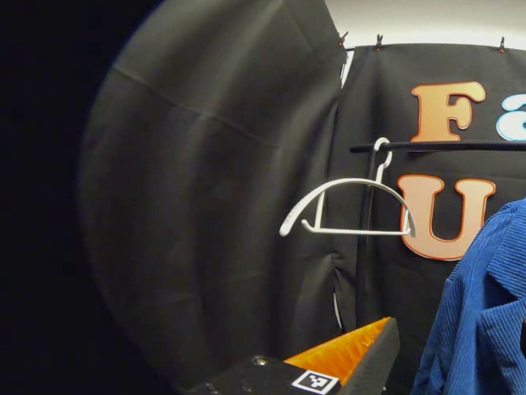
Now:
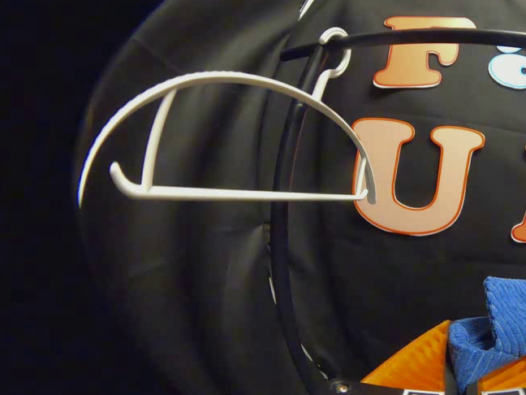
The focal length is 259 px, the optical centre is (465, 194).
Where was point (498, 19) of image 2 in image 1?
[502, 77]
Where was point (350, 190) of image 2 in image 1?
[398, 228]
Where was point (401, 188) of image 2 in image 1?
[436, 226]
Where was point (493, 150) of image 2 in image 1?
[503, 195]
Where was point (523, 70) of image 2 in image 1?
[525, 124]
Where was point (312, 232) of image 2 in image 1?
[370, 259]
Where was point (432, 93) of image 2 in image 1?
[454, 153]
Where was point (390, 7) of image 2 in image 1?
[414, 75]
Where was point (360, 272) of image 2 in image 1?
[405, 288]
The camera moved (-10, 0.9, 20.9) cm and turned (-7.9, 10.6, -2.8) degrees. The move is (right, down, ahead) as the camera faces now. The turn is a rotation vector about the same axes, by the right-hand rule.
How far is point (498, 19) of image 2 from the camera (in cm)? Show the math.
Match in image 1: (502, 77)
Lens distortion: too large to triangulate
Depth ≈ 65.0 cm
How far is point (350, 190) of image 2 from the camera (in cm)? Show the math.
Match in image 1: (398, 228)
Lens distortion: too large to triangulate
Depth ≈ 59.3 cm
